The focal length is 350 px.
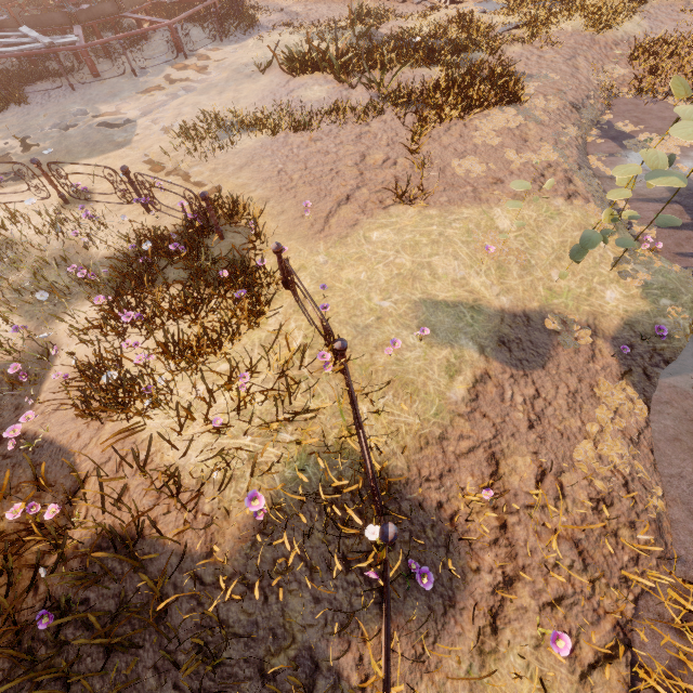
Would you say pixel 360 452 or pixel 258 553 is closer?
pixel 258 553

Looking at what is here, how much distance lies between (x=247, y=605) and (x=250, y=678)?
0.49m

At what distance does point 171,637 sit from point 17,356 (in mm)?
5350

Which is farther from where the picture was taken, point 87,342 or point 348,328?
point 87,342

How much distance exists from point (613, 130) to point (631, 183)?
538 centimetres

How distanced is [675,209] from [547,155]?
2.82 m

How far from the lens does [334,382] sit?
4.46 m

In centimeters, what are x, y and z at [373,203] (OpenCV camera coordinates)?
(54, -291, 703)

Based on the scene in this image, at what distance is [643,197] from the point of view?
7539mm

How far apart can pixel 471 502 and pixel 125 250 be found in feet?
23.1

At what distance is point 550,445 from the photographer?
4.45 metres

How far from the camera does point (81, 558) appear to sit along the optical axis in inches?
132

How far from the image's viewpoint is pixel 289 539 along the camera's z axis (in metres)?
3.44

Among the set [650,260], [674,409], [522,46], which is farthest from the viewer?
[522,46]

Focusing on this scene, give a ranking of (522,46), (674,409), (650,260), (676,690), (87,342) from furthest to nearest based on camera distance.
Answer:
(522,46) > (650,260) > (87,342) > (674,409) > (676,690)

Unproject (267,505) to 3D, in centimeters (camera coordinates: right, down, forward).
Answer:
(-80, 161, 352)

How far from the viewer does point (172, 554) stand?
3203 millimetres

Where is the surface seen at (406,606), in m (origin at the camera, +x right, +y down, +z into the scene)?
(0.61, 2.66, 3.54)

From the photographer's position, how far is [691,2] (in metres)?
12.9

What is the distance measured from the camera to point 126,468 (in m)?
3.81

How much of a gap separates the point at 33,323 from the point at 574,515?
28.4 ft

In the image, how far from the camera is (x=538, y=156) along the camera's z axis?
7.78 m

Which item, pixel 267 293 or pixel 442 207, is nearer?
pixel 267 293
